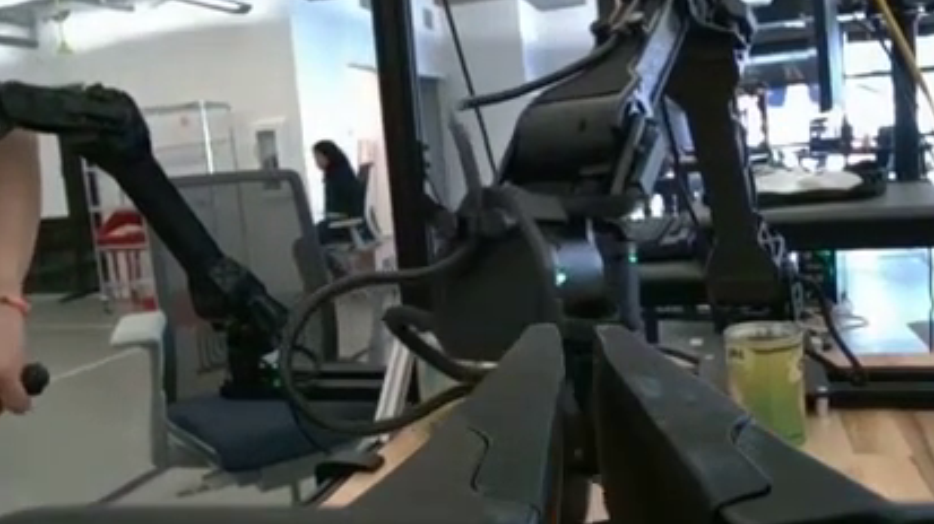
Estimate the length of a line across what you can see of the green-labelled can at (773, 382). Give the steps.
Actual size ≈ 6.0 cm
Edge pixels: (729, 382), (801, 382)
Size in pixels = 801 - 729 = 72 px
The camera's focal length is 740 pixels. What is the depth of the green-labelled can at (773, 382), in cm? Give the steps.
Distance = focal length × actual size / size in pixels = 740 × 6.0 / 72 = 61.7 cm
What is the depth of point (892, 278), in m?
3.56
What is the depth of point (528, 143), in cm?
39.5
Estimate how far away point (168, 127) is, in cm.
402.2
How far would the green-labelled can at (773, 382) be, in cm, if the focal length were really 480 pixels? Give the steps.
Distance = focal length × actual size / size in pixels = 480 × 6.0 / 72 = 40.0 cm
